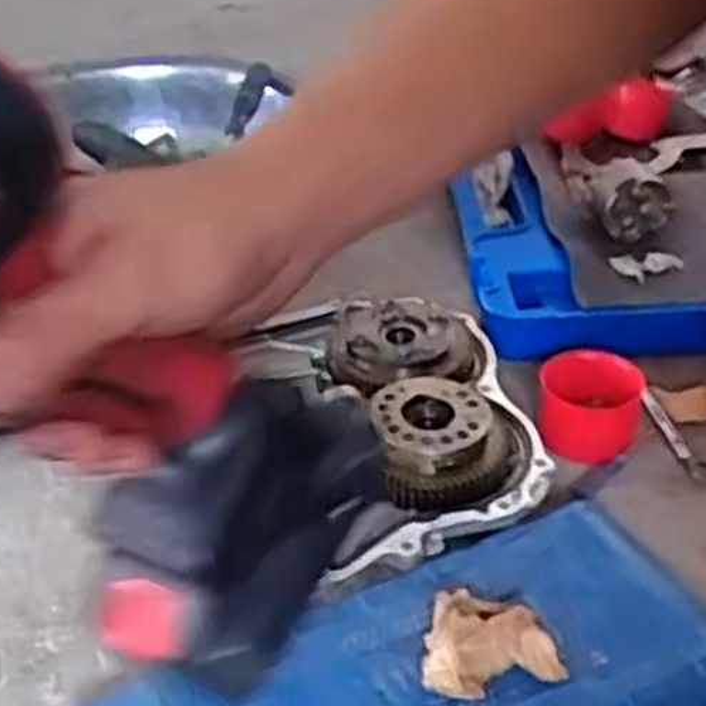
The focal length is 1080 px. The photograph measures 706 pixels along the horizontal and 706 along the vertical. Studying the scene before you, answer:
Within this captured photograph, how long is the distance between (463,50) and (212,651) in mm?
222

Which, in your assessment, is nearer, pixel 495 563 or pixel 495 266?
pixel 495 563

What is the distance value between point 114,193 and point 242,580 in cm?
13.6

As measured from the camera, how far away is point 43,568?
63.7 centimetres

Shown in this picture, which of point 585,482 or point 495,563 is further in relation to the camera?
point 585,482

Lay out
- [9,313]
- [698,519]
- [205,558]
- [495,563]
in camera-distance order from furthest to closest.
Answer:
[698,519] → [495,563] → [205,558] → [9,313]

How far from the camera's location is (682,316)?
31.32 inches

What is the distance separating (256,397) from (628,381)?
1.405ft

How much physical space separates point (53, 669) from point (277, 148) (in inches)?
14.47

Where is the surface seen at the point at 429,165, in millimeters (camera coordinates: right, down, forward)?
(26, -64, 368)

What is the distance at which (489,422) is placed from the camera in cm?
65.2

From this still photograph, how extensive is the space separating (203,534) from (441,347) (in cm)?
39.6

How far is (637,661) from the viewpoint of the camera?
1.754 ft

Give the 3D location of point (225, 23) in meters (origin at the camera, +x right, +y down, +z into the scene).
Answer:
(-0.195, -0.504, 1.673)

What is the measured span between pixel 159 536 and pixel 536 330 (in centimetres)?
48.4

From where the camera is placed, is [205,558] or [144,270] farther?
[205,558]

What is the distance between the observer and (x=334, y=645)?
54.4 centimetres

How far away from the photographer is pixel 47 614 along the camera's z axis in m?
0.616

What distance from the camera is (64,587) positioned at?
0.632 metres

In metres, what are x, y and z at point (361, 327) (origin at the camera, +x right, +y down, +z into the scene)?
(0.006, -0.018, 0.757)

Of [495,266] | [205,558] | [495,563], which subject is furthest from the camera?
[495,266]

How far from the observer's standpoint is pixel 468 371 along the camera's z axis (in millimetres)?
739

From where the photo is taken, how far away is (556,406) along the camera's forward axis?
0.725 meters
